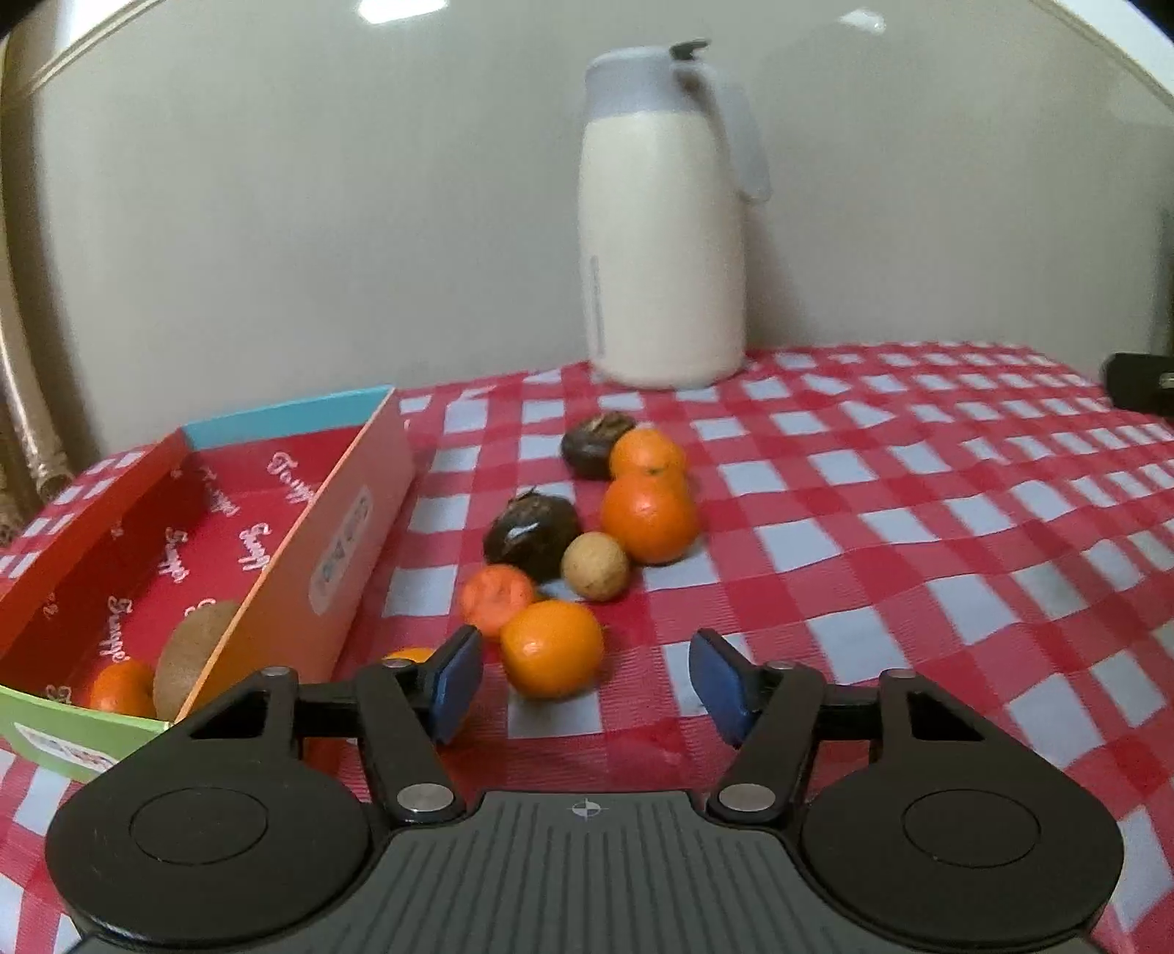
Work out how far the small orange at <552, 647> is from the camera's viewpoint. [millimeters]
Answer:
163mm
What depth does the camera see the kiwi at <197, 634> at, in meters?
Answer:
0.137m
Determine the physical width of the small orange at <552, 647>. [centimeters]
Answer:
3.2cm
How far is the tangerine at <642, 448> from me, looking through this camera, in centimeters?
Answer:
25.5cm
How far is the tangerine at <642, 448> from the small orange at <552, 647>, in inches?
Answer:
4.8in
